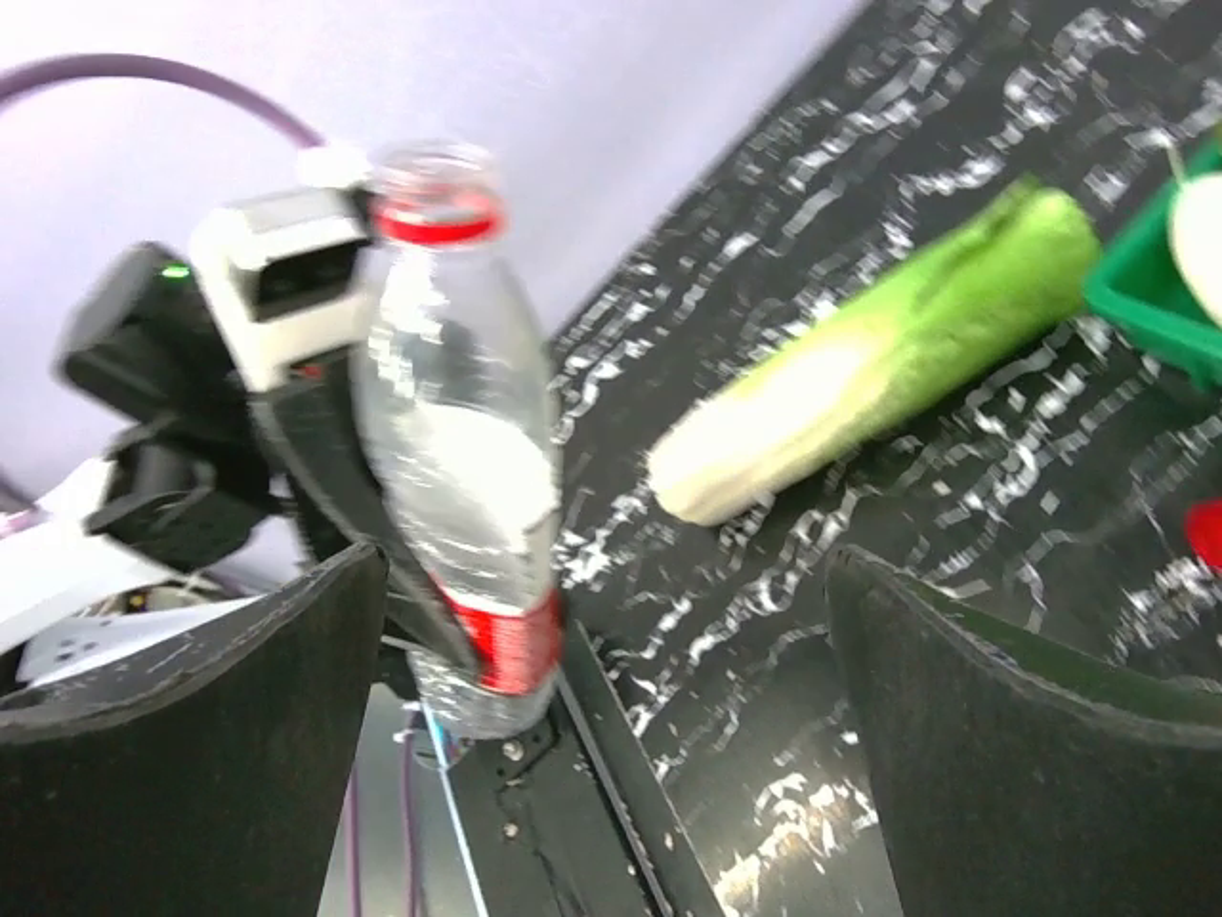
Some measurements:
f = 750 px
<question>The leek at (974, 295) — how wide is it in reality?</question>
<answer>3.0 in</answer>
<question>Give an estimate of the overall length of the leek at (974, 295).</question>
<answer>I'd say 11.6 in.</answer>
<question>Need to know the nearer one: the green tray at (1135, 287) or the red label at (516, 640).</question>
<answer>the red label</answer>
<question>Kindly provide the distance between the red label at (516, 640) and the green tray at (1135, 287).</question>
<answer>It comes to 14.3 in.</answer>
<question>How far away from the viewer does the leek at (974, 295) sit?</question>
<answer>16.3 in from the camera.</answer>
